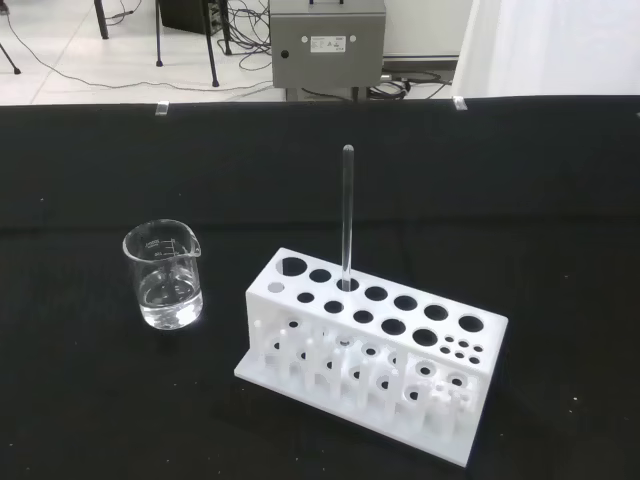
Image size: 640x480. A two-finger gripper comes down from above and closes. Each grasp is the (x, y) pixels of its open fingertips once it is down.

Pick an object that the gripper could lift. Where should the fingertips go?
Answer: [[117, 270], [208, 252]]

